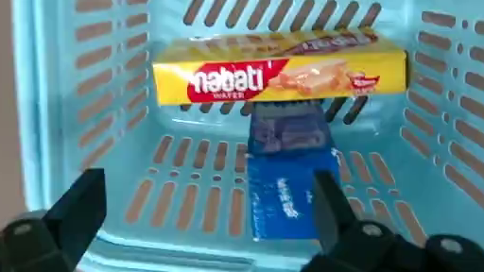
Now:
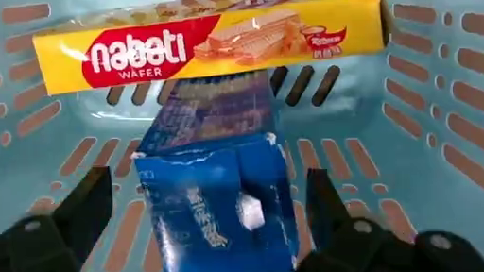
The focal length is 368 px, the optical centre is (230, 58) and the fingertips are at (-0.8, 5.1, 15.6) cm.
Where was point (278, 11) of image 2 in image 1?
[331, 59]
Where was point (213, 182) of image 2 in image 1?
[295, 176]
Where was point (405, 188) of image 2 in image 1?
[414, 193]
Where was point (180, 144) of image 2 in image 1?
[272, 150]
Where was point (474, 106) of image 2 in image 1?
[469, 139]
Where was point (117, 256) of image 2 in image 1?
[208, 222]
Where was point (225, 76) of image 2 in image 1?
[288, 102]
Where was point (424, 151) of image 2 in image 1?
[431, 168]
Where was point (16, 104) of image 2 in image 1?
[128, 108]
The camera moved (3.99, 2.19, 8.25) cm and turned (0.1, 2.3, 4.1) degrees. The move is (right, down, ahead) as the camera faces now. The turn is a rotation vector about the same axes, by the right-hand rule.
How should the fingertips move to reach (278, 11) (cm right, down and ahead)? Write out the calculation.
Match in image 1: (331, 59)
Lens distortion: small
Without the rotation = (331, 59) rotated by (-0.1, -2.3, -4.1) degrees = (315, 53)
Disparity in y = 53 − 11 = 42 px
Pixels from centre = 53 − 58 = -5 px
Depth = (focal length × move down − pixels from centre × move ahead) ÷ disparity = (368 × 2.19 − (-5) × 8.25) ÷ 42 = (805.92 − (-41.25)) ÷ 42 = 847.17 ÷ 42 = 20.2 cm
Right of the camera = (x − centre x) × depth ÷ focal length = (278 − 230) × 20.2 ÷ 368 = 2.6 cm
Down from the camera = (y − centre y) × depth ÷ focal length = (11 − 58) × 20.2 ÷ 368 = -2.6 cm
From the fingertips = (right, down, depth) − fingertips = (2.6, -2.6, 20.2) − (-0.8, 5.1, 15.6) = (3.4, -7.7, 4.6) cm
Between the fingers? no
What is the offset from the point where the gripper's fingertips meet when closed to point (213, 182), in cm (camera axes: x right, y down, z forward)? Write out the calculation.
Match in image 1: (295, 176)
Lens distortion: small
Without the rotation = (295, 176) rotated by (-0.1, -2.3, -4.1) degrees = (288, 172)
Disparity in x = 288 − 213 = 75 px
Pixels from centre = 288 − 230 = 58 px
Depth = (focal length × move right − pixels from centre × move ahead) ÷ disparity = (368 × 3.99 − 58 × 8.25) ÷ 75 = (1468.32 − 478.5) ÷ 75 = 989.82 ÷ 75 = 13.2 cm
Right of the camera = (x − centre x) × depth ÷ focal length = (213 − 230) × 13.2 ÷ 368 = -0.6 cm
Down from the camera = (y − centre y) × depth ÷ focal length = (182 − 58) × 13.2 ÷ 368 = 4.4 cm
From the fingertips = (right, down, depth) − fingertips = (-0.6, 4.4, 13.2) − (-0.8, 5.1, 15.6) = (0.2, -0.7, -2.4) cm
Between the fingers? yes
